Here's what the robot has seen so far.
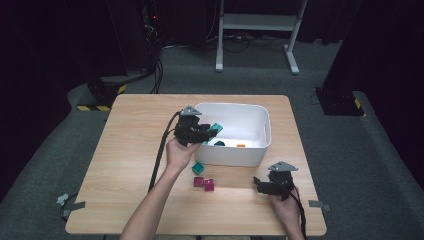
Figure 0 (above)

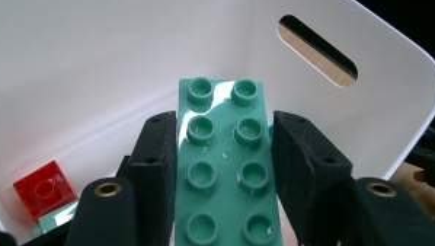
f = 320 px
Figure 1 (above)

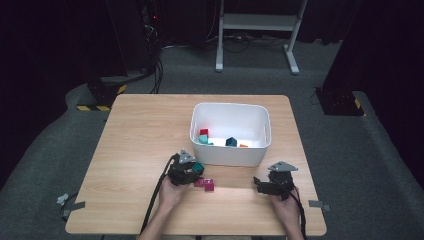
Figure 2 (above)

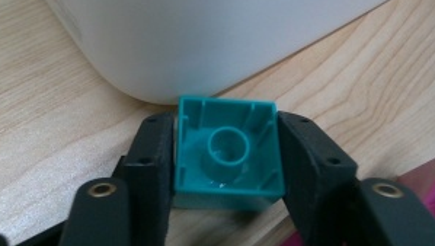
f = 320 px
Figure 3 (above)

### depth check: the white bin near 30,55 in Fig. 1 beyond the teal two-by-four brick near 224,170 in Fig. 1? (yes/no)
yes

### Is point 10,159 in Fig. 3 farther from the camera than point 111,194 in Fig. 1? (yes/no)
yes

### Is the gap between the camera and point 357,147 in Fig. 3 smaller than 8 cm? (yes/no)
no

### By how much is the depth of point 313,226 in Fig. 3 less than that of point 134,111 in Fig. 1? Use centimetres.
21.7 cm

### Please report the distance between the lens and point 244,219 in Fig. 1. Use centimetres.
9.4 cm

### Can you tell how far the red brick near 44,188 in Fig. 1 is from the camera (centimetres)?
20.9 cm

